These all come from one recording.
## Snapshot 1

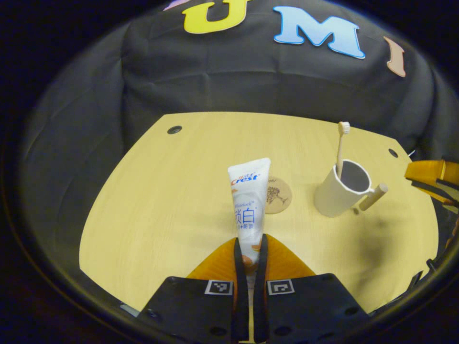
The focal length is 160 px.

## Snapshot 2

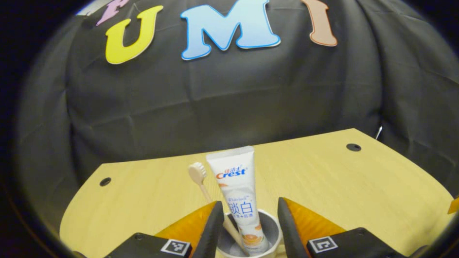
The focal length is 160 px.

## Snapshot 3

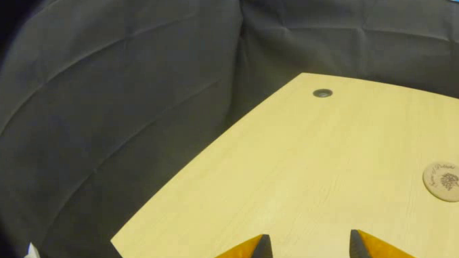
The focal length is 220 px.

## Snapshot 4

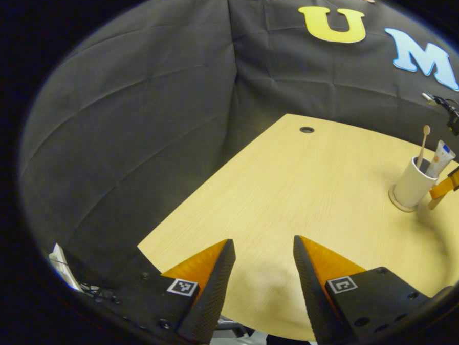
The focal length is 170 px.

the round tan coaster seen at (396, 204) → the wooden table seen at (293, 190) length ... 29 centimetres.
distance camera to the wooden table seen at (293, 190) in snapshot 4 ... 36 centimetres.
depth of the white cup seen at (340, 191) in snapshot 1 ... 22 centimetres.
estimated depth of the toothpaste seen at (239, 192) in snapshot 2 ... 11 centimetres.
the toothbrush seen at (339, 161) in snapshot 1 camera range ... 22 centimetres.
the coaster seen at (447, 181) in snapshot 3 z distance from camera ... 21 centimetres.
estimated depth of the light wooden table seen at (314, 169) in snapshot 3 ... 37 centimetres.
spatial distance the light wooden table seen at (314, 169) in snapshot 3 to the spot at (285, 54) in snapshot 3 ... 74 centimetres.
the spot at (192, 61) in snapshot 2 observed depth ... 60 centimetres.
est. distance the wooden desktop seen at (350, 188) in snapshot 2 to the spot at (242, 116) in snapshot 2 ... 50 centimetres.
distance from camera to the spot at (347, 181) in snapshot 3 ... 32 centimetres.
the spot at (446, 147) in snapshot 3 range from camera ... 28 centimetres.
